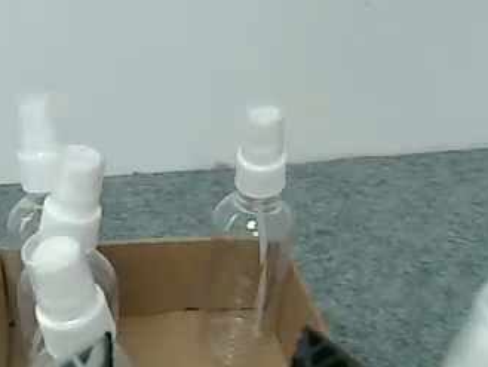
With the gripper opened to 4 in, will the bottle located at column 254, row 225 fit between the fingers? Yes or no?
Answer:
Yes.
